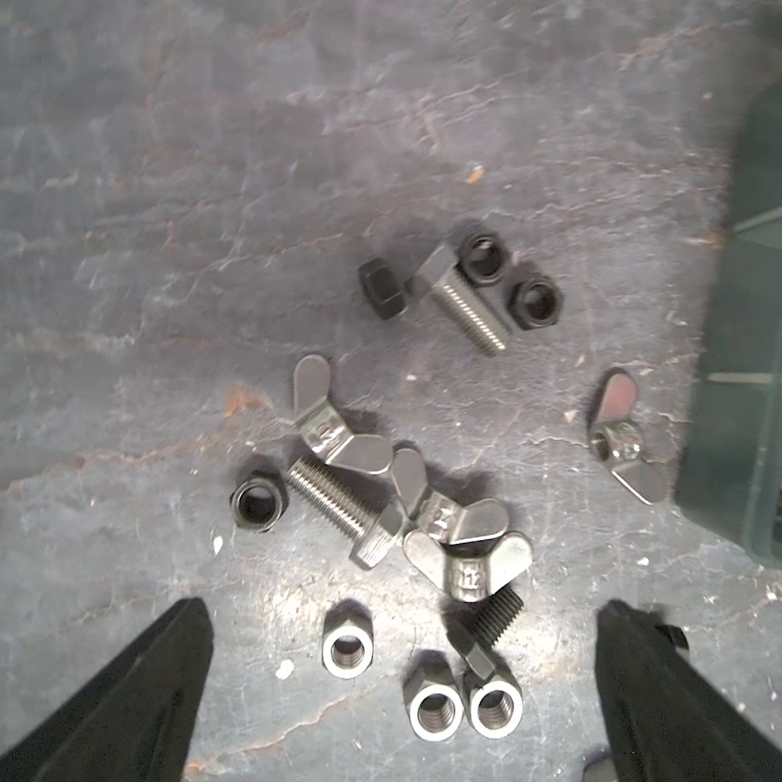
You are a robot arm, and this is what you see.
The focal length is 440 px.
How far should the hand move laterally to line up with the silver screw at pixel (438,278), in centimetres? right 1.9
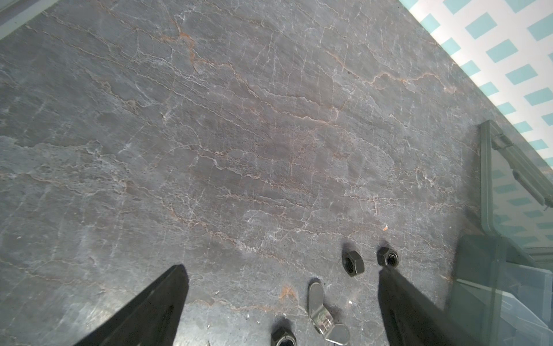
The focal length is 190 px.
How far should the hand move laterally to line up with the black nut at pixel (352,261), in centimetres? right 7.6
